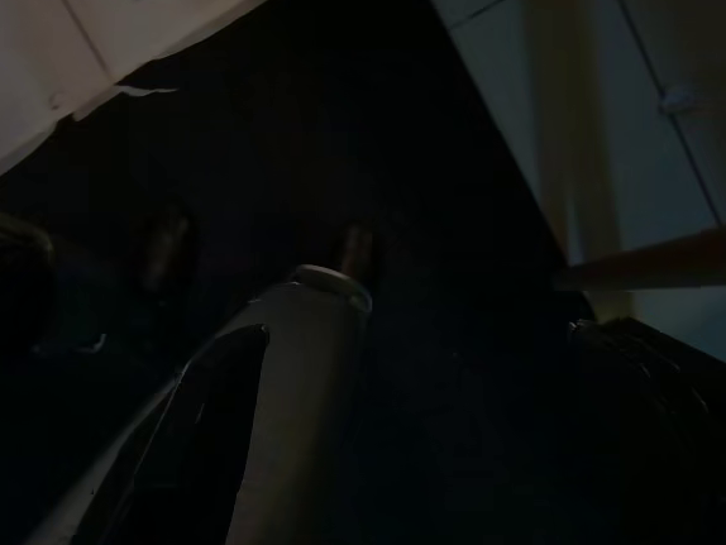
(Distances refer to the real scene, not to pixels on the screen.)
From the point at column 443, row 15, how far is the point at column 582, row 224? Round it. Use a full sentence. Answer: The distance of the point at column 443, row 15 from the point at column 582, row 224 is about 31 centimeters.
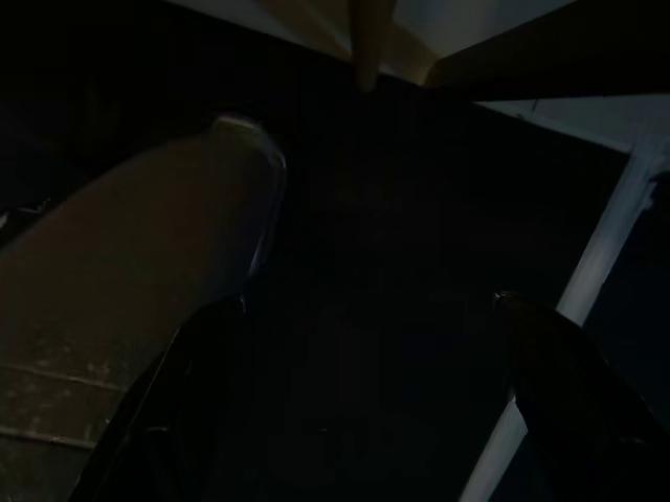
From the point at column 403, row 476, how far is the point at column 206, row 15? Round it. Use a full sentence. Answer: The distance of the point at column 403, row 476 from the point at column 206, row 15 is about 86 centimeters.
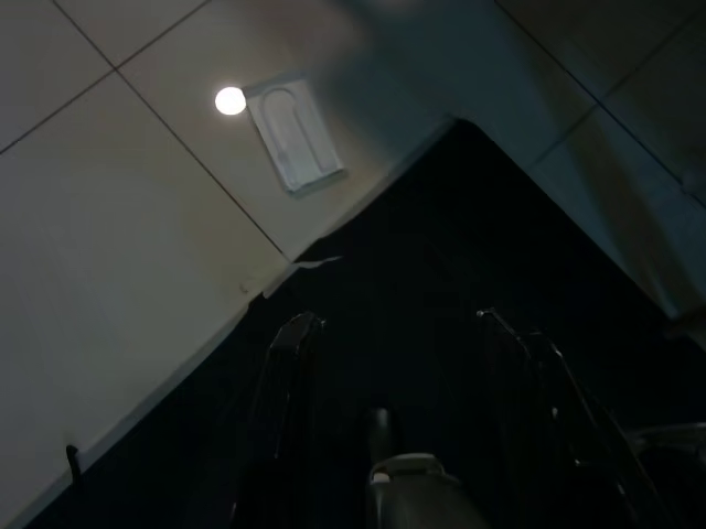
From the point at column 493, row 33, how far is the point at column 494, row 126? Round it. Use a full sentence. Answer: The distance of the point at column 493, row 33 from the point at column 494, row 126 is about 19 centimeters.
